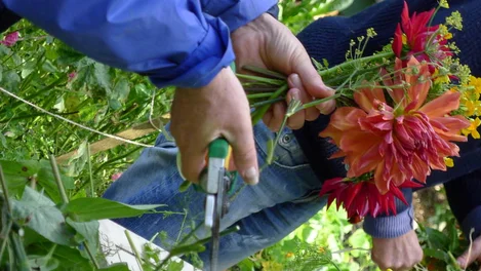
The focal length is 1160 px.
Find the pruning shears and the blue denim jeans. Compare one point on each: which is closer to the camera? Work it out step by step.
Pruning shears: pixel (215, 193), depth ≈ 131.7 cm
Blue denim jeans: pixel (245, 206), depth ≈ 186.6 cm
Depths: 131.7 < 186.6
Closer to the camera: pruning shears
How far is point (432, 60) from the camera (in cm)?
158.2
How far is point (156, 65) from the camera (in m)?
1.316
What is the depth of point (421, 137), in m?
1.554
